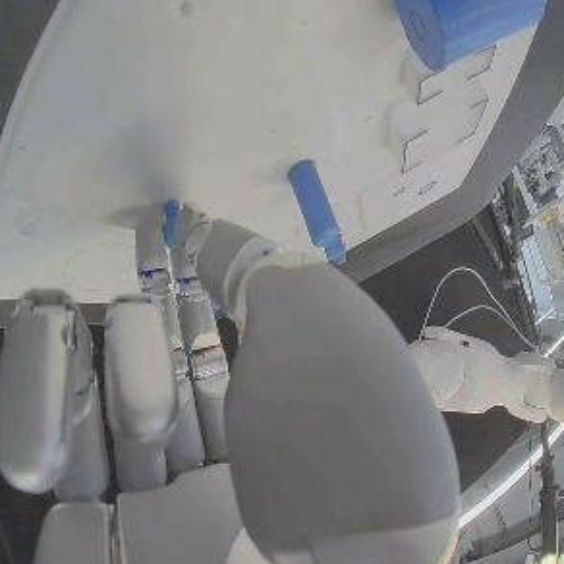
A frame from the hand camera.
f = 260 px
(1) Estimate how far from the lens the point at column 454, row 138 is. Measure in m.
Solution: About 0.165 m
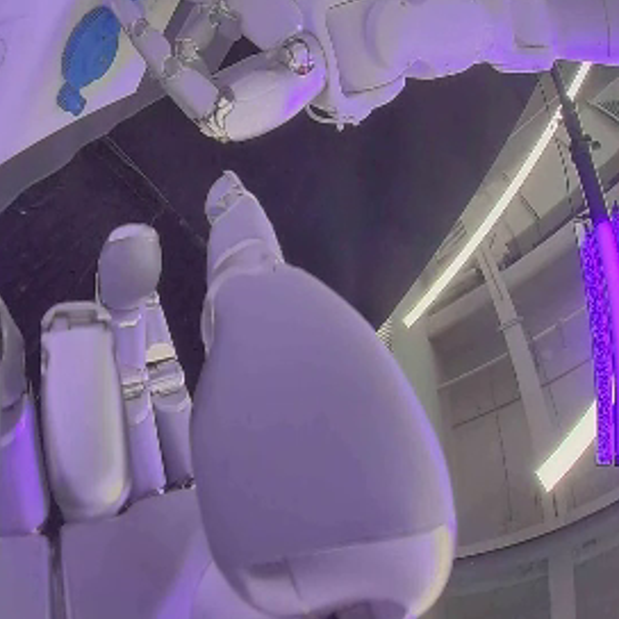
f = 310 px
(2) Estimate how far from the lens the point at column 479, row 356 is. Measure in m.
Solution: About 2.900 m
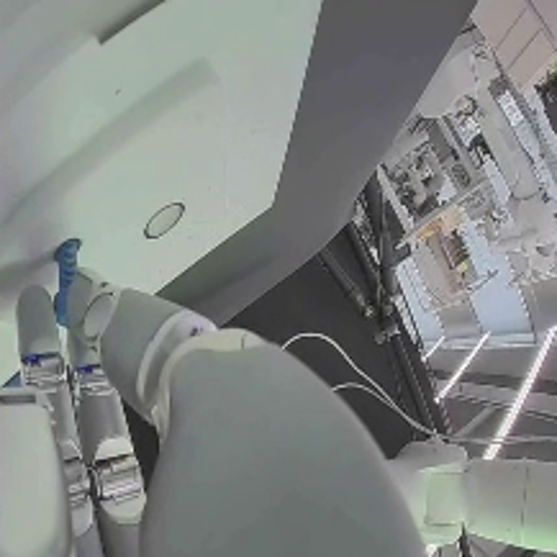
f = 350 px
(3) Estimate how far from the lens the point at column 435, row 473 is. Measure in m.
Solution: About 0.434 m
